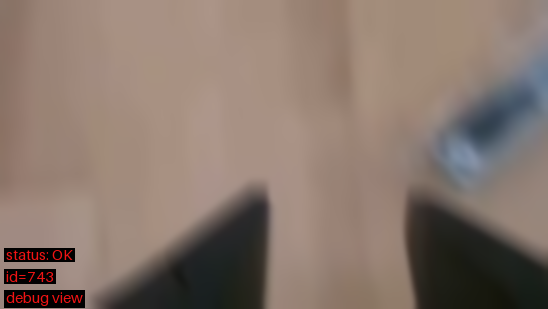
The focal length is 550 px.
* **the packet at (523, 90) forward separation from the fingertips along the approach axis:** 6.6 cm.
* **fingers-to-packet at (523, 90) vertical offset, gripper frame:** Up: 0.5 cm.
